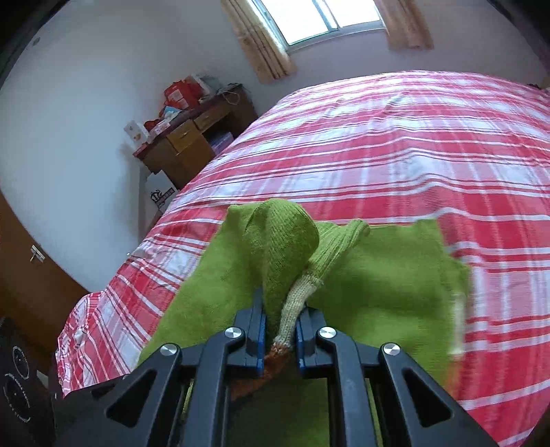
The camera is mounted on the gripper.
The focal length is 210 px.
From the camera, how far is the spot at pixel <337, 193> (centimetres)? 25.0 centimetres
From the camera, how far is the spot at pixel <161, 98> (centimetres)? 154.4 centimetres
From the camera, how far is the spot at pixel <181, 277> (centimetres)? 27.8 centimetres
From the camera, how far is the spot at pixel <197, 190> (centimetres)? 45.9 centimetres
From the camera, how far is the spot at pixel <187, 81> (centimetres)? 152.7 centimetres
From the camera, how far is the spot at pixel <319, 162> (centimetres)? 31.9 centimetres
